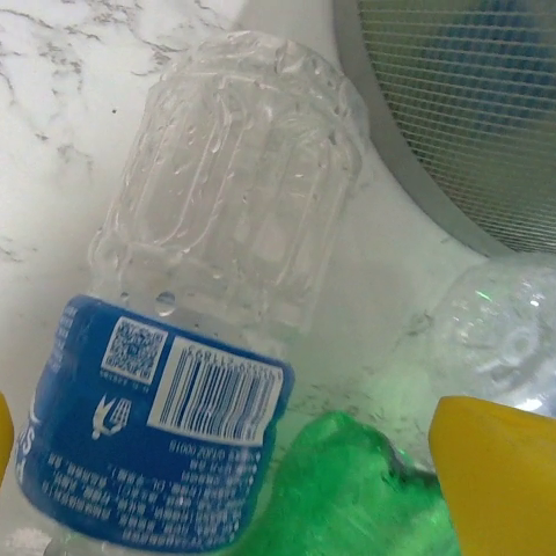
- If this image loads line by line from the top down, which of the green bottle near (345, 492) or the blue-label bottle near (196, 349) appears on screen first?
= the blue-label bottle
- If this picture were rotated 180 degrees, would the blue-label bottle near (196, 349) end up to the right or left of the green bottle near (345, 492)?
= right
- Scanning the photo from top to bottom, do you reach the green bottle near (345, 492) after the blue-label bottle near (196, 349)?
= yes
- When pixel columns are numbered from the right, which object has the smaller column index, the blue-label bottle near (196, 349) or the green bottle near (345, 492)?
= the green bottle
